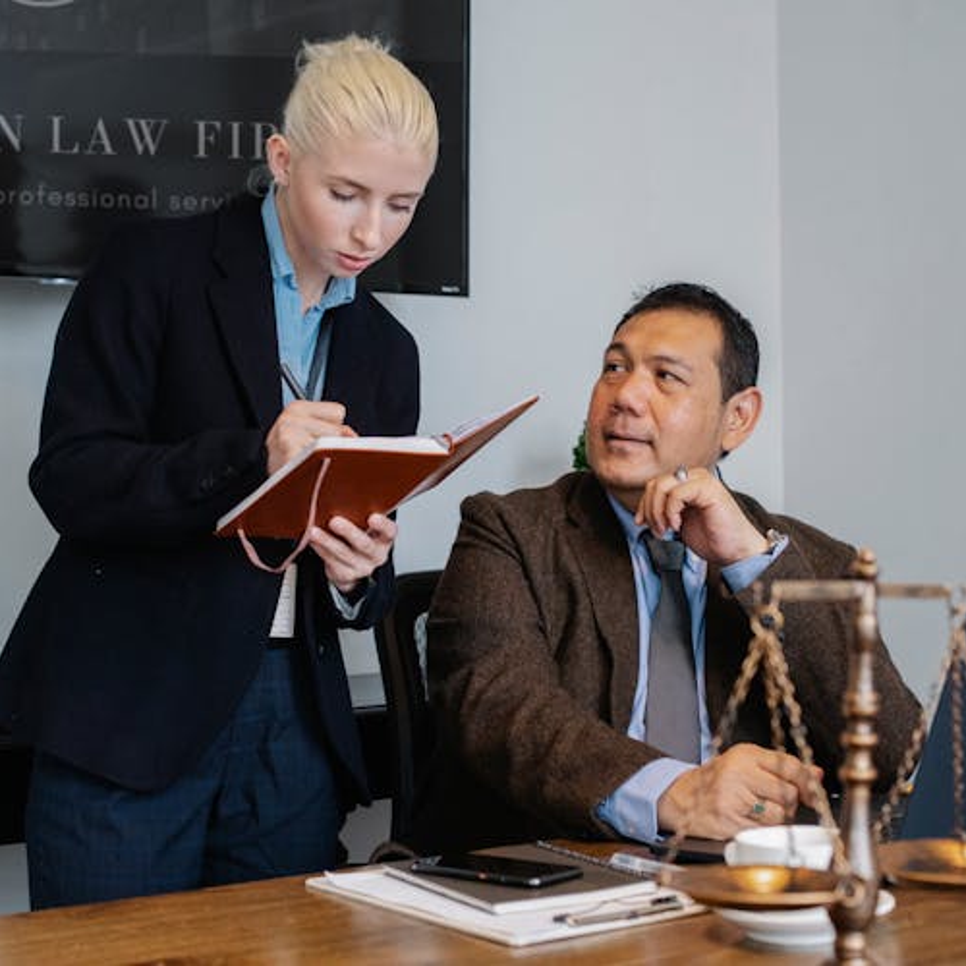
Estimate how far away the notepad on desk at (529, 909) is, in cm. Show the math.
Edge pixels: (308, 879), (701, 911)
True size across the line of sight ≈ 31.6 cm
Size in pixels = √((701 − 308)² + (911 − 879)²) = 394 px
Focal length ≈ 1670 px
Depth = focal length × true size ÷ size in pixels = 1670 × 31.6 ÷ 394 = 133.9 cm
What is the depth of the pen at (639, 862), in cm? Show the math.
Edge pixels: (612, 854), (675, 869)
True size across the line of sight ≈ 5.8 cm
Size in pixels = √((675 − 612)² + (869 − 854)²) = 65 px
Depth = focal length × true size ÷ size in pixels = 1670 × 5.8 ÷ 65 = 149.0 cm
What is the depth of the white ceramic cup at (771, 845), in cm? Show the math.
Edge pixels: (725, 844), (833, 849)
True size across the line of sight ≈ 8.0 cm
Size in pixels = √((833 − 725)² + (849 − 844)²) = 108 px
Depth = focal length × true size ÷ size in pixels = 1670 × 8.0 ÷ 108 = 123.7 cm
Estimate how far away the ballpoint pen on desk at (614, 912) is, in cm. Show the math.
Edge pixels: (556, 921), (688, 901)
True size across the line of sight ≈ 10.5 cm
Size in pixels = √((688 − 556)² + (921 − 901)²) = 134 px
Depth = focal length × true size ÷ size in pixels = 1670 × 10.5 ÷ 134 = 130.9 cm
